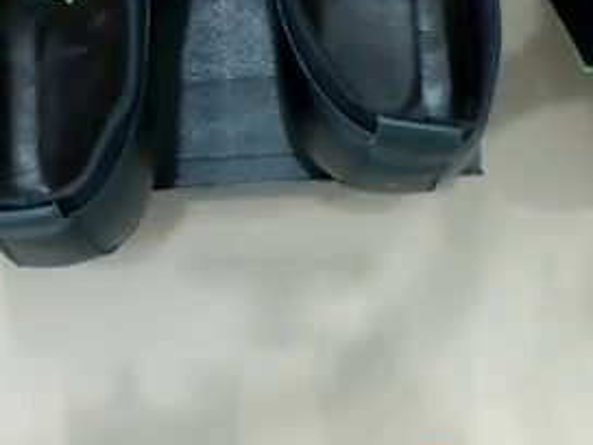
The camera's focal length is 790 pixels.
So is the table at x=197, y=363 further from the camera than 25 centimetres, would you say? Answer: yep
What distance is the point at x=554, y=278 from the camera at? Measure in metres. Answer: The point at x=554, y=278 is at a depth of 0.368 metres.
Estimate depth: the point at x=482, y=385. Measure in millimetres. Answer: Seen from the camera, the point at x=482, y=385 lies at a depth of 360 millimetres.
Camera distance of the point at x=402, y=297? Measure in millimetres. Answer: The point at x=402, y=297 has a depth from the camera of 365 millimetres.
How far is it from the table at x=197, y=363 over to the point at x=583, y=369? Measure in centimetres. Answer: Taking depth into account, the table at x=197, y=363 and the point at x=583, y=369 are 18.5 centimetres apart.
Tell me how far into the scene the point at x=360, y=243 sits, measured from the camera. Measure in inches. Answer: The point at x=360, y=243 sits 14.5 inches from the camera.
